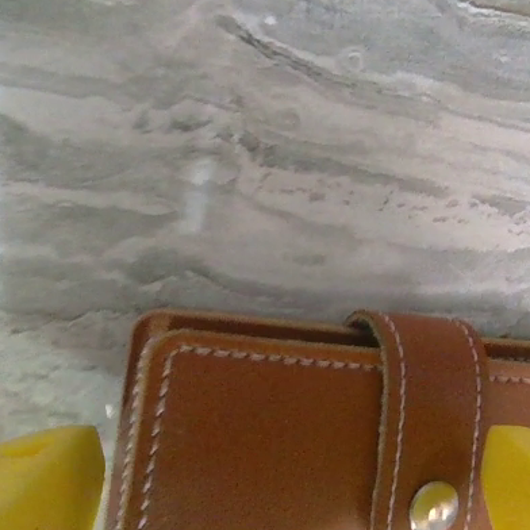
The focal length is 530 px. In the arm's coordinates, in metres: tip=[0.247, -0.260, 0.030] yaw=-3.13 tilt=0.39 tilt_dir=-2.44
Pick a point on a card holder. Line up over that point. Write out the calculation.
Card holder: at (253, 460)
Where the gripper would land: (292, 456)
Error right in the image ~ -0.008 m
Error up in the image ~ 0.003 m
Image right, in the arm's axes = (cos(yaw), sin(yaw)) = (cos(-3.13), sin(-3.13)) = (-1.000, -0.012)
Image up, in the arm's axes = (-sin(yaw), cos(yaw)) = (0.012, -1.000)
Move = error right * image right + error up * image up = -0.008 * (-1.000, -0.012) + 0.003 * (0.012, -1.000) = (0.008, -0.003) m
Goal = tip + move = (0.247, -0.260) + (0.008, -0.003) = (0.255, -0.263) m
Distance to move = sqrt(0.008**2 + (-0.003)**2) = 0.009 m
Lined up already (within 0.02 m)? 0.009 < 0.02, so yes
